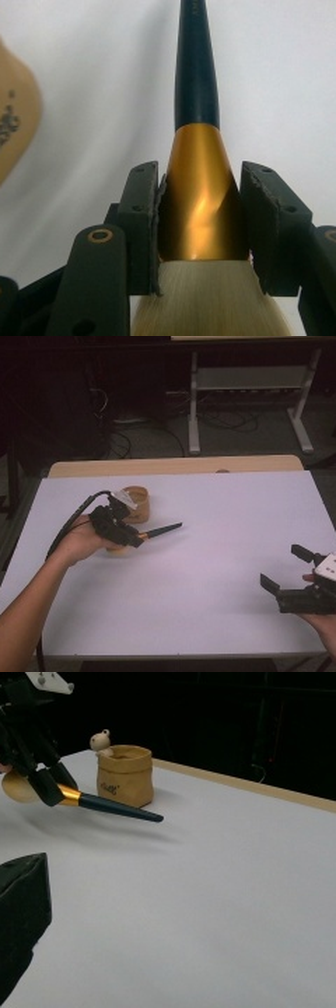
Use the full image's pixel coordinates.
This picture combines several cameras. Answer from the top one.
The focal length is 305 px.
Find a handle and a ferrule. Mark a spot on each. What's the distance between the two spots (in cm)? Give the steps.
Handle: at (196, 77), depth ~ 10.3 cm
Ferrule: at (199, 210), depth ~ 8.4 cm
Gap across the image ~ 4.2 cm
Depth gap = 10.3 - 8.4 = 1.9 cm
Total distance = sqrt(gap across the image**2 + depth gap**2) = sqrt(4.2**2 + 1.9**2) = 4.6 cm
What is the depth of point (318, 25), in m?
0.193
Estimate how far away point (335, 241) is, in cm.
6.7
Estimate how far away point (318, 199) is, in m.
0.166
